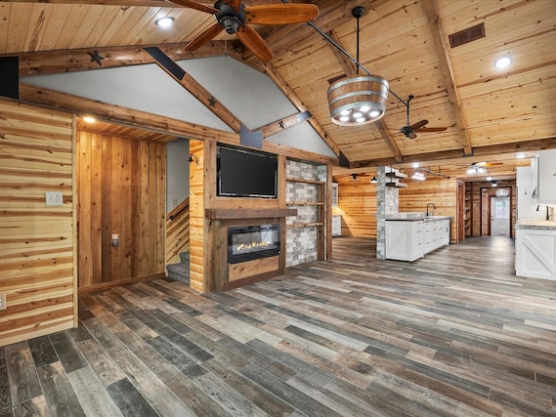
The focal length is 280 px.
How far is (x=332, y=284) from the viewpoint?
444 cm

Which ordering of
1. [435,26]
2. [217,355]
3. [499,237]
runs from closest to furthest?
[217,355] < [435,26] < [499,237]

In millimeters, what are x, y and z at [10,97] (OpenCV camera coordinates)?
(-2411, -1004, 2627)

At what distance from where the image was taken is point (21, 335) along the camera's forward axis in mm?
2704

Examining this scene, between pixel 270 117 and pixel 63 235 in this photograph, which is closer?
pixel 63 235

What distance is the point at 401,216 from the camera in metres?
7.22

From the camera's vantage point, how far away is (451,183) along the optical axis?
9.55 meters

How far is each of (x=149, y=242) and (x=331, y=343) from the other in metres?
3.86

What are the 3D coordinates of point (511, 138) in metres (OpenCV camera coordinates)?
(4.35, -1.31, 5.12)

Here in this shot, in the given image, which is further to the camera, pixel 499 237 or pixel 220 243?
pixel 499 237

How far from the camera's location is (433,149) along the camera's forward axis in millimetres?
5978

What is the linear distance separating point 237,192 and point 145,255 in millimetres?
2086

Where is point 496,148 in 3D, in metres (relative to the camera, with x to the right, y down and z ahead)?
(4.27, -1.16, 5.37)

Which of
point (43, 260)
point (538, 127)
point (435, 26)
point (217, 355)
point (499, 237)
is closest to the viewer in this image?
point (217, 355)

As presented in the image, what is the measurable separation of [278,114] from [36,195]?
380cm

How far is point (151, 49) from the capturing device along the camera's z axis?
3.60 m

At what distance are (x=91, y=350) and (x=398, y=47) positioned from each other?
5176 millimetres

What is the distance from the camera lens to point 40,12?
7.47 ft

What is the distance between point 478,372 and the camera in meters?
2.05

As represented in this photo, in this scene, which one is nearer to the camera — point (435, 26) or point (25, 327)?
point (25, 327)

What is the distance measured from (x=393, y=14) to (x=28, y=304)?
17.3 ft

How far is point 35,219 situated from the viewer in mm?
2808

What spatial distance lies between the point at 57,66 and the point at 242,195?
2.68 meters
